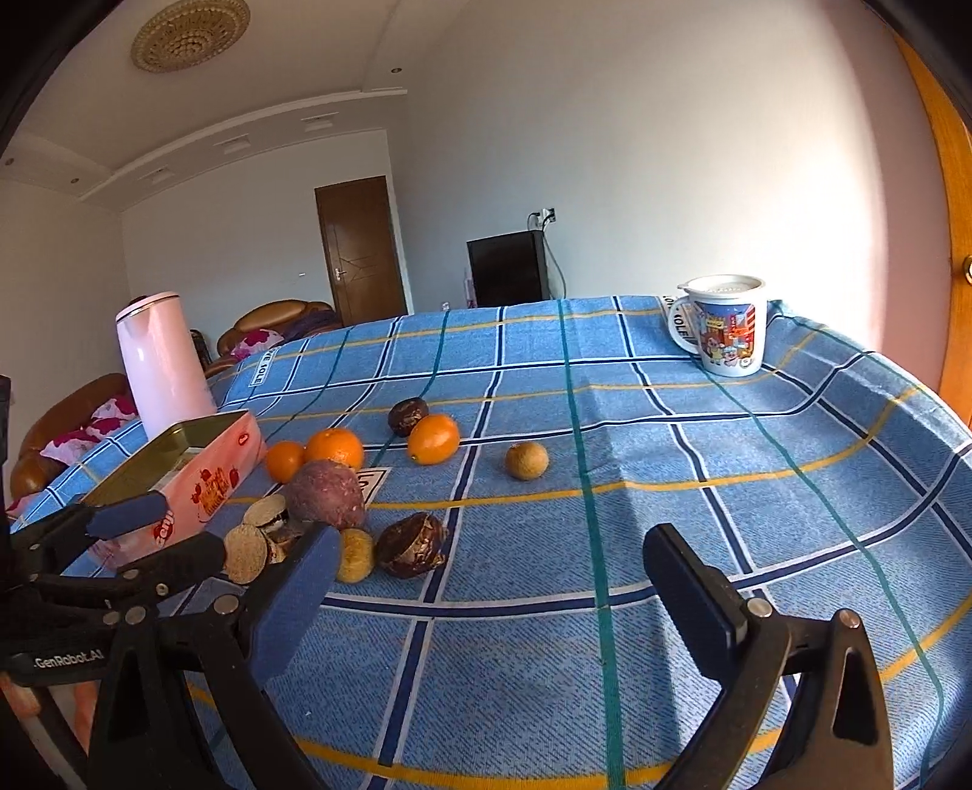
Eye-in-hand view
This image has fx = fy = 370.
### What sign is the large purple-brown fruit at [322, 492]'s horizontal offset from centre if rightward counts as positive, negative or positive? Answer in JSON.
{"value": "negative"}

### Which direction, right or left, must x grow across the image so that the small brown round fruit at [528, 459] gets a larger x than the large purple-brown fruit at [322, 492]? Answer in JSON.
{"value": "right"}

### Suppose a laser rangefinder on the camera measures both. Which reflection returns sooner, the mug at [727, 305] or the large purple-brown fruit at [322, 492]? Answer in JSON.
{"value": "the large purple-brown fruit"}

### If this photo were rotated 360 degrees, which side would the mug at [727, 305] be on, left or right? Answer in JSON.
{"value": "right"}

